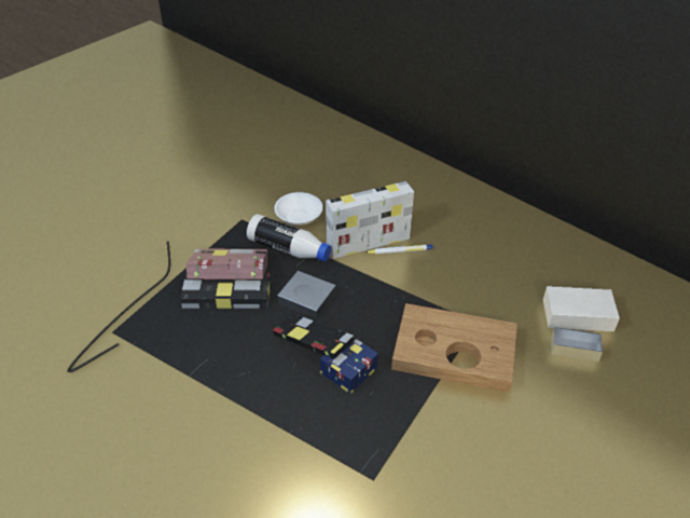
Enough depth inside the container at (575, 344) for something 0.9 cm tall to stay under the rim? yes
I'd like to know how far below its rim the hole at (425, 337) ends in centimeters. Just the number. 1.5
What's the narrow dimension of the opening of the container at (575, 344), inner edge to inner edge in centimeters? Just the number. 3.3
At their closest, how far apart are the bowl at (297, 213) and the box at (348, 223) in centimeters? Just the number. 5.6
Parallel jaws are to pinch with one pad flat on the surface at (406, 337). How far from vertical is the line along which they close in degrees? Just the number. 0
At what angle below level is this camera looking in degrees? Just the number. 43
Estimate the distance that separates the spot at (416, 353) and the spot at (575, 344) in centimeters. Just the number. 25.6
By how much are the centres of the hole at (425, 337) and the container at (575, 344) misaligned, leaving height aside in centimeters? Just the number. 23.4
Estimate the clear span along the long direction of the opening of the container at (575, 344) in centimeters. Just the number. 6.7
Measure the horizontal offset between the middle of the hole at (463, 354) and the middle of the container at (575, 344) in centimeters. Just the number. 18.4
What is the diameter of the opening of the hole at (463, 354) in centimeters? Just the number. 5.3
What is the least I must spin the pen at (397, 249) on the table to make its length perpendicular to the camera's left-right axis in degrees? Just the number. 82
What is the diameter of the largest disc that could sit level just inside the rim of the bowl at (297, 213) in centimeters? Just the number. 8.3
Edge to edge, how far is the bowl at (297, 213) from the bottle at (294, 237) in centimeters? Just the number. 1.7
